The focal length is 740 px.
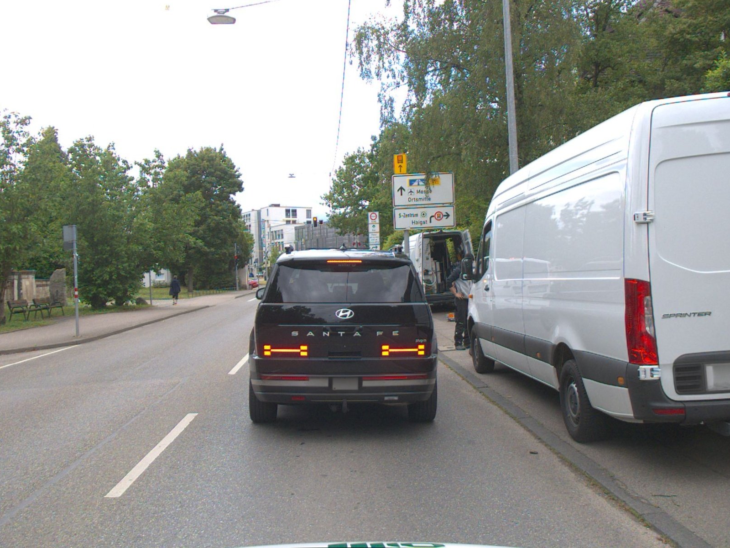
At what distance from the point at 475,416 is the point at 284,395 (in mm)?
2319

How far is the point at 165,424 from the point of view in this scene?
733 cm

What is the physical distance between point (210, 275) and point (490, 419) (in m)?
67.2

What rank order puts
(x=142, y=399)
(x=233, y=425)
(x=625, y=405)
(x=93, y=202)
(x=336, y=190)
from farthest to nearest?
1. (x=336, y=190)
2. (x=93, y=202)
3. (x=142, y=399)
4. (x=233, y=425)
5. (x=625, y=405)

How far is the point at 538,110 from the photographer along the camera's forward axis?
66.6ft

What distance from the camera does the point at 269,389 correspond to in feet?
21.9

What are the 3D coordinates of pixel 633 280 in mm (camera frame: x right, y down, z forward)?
(1898, 45, 5256)

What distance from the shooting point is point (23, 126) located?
73.2 feet

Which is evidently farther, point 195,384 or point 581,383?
point 195,384

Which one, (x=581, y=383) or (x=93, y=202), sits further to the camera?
(x=93, y=202)

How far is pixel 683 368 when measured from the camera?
511 centimetres

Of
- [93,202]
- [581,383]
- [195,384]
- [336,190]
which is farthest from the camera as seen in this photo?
[336,190]

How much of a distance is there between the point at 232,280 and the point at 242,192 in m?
13.5

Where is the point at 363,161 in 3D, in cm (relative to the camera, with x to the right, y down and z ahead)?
(-11, -935, 6454)

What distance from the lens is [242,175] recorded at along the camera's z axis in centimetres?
6113

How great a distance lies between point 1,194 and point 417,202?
13373 mm

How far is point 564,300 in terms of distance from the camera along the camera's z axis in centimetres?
676

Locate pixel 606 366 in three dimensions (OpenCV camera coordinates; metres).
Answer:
(1.88, 0.68, 5.78)

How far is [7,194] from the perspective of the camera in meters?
22.1

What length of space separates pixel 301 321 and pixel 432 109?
1728 cm

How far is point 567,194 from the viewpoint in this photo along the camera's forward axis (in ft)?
22.2

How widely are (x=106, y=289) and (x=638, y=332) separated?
102 ft

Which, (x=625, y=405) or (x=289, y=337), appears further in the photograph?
(x=289, y=337)
